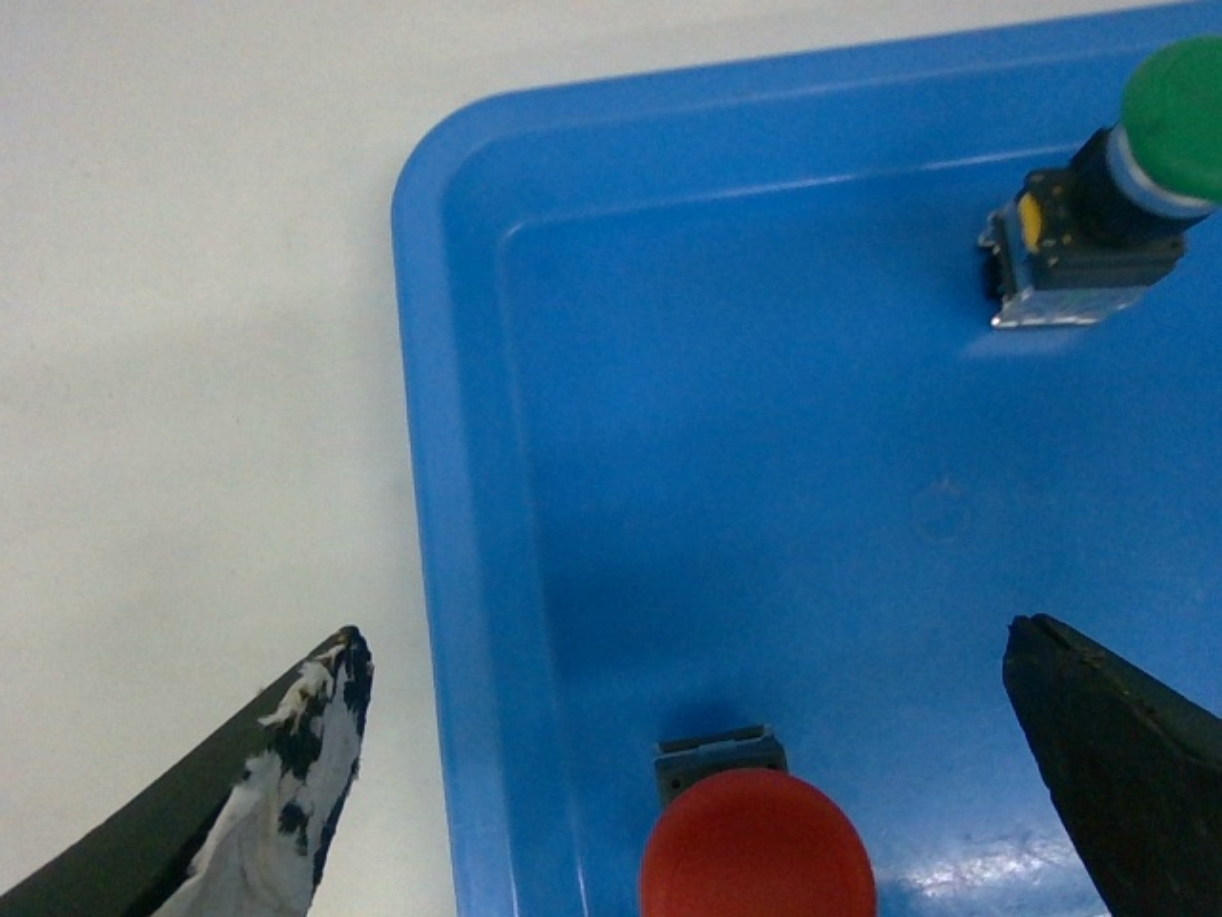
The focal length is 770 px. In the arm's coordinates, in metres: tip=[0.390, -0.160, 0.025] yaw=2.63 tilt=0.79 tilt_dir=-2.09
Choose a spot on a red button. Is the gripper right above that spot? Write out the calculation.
Red button: at (757, 868)
Spot straight below the gripper: (662, 668)
Error right in the picture ≈ 0.012 m
Error up in the picture ≈ -0.035 m
Picture right, in the arm's axes = (cos(yaw), sin(yaw)) = (cos(2.63), sin(2.63)) = (-0.872, 0.490)
Picture up, in the arm's axes = (-sin(yaw), cos(yaw)) = (-0.490, -0.872)
Move = error right × picture right + error up × picture up = 0.012 × (-0.872, 0.490) + (-0.035) × (-0.490, -0.872) = (0.007, 0.036) m
Goal = tip + move = (0.390, -0.160) + (0.007, 0.036) = (0.397, -0.124) m
Length of the move = √(0.007² + 0.036²) = 0.037 m
Lined up (within 0.02 m)? 0.037 ≥ 0.02, so no
